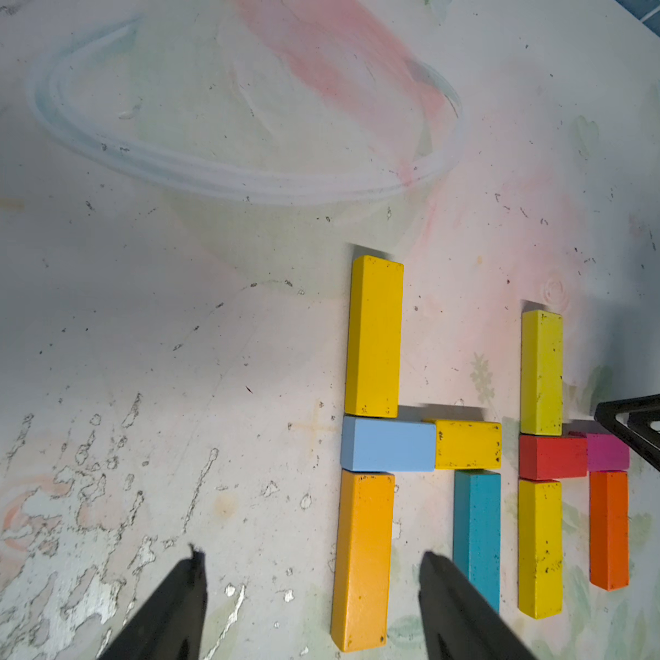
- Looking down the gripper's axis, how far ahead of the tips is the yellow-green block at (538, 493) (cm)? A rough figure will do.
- About 14 centimetres
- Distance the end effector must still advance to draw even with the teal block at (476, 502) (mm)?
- About 115 millimetres
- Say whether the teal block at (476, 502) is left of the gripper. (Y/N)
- N
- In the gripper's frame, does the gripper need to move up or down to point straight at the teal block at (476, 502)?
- Down
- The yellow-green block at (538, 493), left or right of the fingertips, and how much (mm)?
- 165 millimetres to the right
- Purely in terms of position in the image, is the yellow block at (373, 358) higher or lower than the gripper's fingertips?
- Higher
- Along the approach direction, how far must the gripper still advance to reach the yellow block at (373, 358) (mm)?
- About 131 millimetres
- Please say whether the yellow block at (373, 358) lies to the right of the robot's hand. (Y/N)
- Y
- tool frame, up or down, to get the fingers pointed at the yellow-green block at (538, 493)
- Down
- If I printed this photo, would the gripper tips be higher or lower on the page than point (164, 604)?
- Higher
